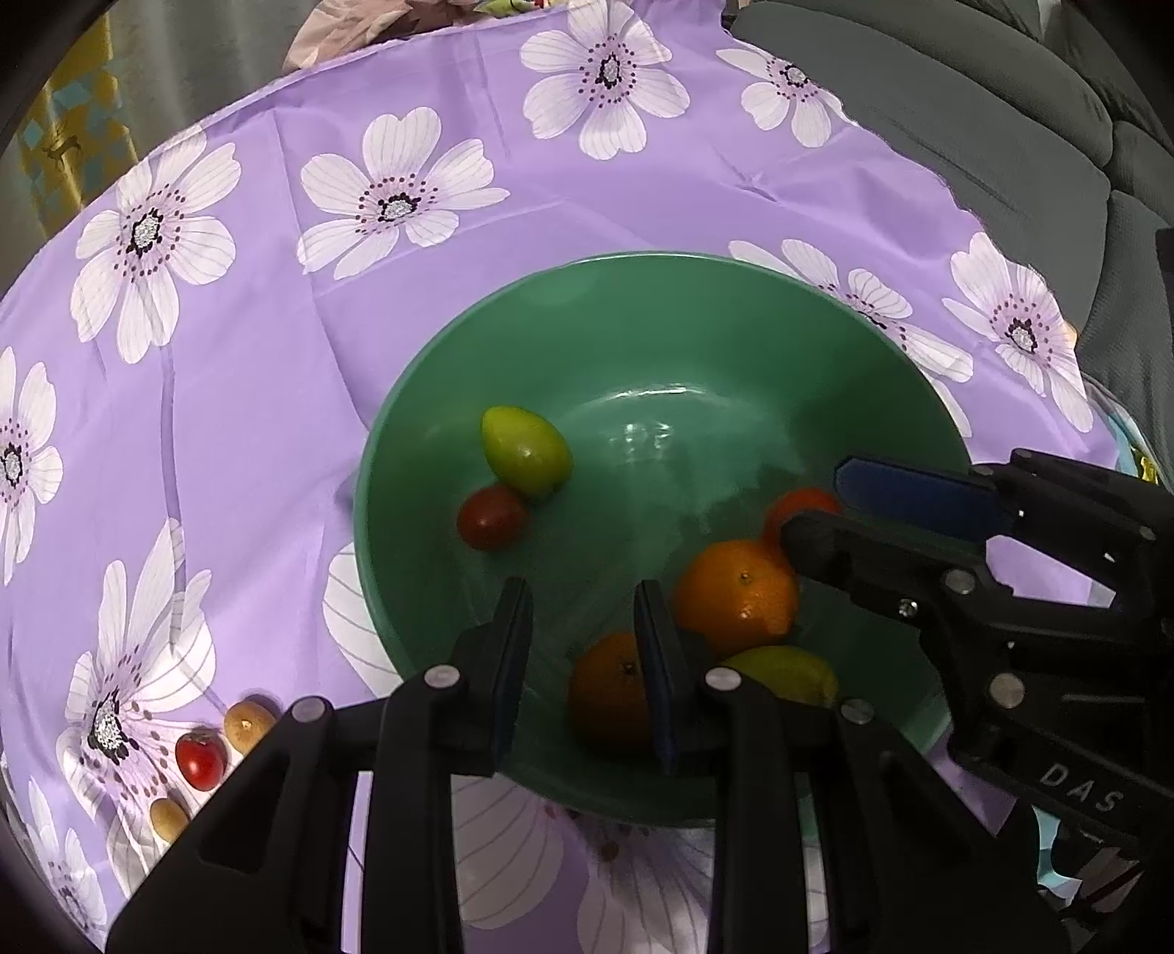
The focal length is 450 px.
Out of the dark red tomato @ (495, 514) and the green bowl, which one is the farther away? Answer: green bowl
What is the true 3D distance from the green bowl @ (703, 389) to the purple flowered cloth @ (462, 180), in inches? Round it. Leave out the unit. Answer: 16
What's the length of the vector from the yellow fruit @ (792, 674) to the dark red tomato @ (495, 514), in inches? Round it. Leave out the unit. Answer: 5
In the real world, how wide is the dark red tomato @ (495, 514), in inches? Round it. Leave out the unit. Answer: 1
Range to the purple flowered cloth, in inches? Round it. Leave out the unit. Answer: 17
